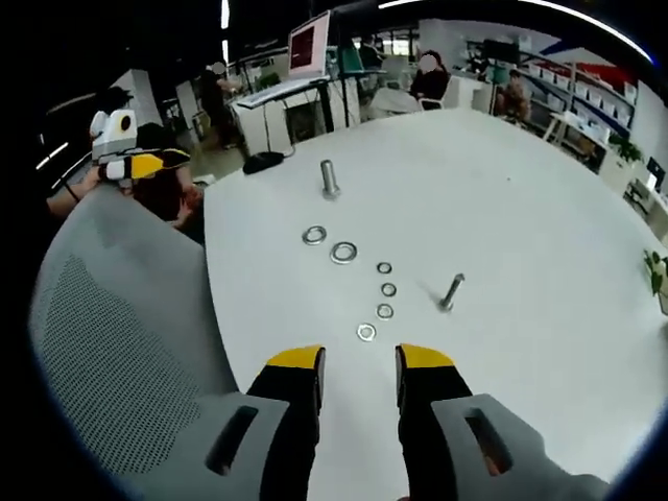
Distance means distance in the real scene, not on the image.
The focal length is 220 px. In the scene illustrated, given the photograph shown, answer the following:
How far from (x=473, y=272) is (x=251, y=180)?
0.502m

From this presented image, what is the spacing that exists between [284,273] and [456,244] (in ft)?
0.787

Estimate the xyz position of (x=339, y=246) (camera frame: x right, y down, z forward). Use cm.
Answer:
(-1.1, -0.4, 30.4)

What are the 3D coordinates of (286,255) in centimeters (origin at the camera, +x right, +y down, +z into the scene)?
(-8.7, 0.8, 30.5)

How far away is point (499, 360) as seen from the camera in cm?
17.3

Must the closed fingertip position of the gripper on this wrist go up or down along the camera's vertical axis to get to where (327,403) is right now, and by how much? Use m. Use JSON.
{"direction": "down", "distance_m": 0.092}

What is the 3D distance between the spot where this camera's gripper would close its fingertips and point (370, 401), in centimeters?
9.9

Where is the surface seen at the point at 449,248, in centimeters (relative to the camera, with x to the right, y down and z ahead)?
(13.9, -0.1, 28.1)

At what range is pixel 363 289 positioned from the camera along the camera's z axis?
0.840 ft

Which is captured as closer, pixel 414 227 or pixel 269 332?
pixel 269 332

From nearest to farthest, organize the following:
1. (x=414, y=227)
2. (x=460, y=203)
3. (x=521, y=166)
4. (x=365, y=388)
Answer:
1. (x=365, y=388)
2. (x=414, y=227)
3. (x=460, y=203)
4. (x=521, y=166)

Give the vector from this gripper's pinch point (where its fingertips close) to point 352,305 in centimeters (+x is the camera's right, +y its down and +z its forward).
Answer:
(-0.7, 0.8, 11.7)

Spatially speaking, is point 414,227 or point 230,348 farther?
point 414,227

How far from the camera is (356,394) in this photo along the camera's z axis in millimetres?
178

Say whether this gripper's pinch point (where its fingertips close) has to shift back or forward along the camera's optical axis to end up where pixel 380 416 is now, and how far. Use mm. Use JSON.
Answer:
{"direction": "forward", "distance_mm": 32}

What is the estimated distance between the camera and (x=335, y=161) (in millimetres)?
484

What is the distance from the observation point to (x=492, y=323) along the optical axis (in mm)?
203

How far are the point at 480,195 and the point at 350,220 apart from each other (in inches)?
9.97

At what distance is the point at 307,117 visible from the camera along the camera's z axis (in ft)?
6.942

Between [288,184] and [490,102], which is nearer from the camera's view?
[288,184]

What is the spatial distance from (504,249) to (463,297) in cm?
11.6

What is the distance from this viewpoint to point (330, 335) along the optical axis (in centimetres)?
22.2

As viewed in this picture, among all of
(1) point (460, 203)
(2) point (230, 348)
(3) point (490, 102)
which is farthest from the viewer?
(3) point (490, 102)

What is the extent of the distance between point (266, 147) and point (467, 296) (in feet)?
7.504

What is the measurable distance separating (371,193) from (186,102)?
16.923 feet

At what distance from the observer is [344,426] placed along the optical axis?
15.7 cm

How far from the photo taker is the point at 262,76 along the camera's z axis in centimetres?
279.1
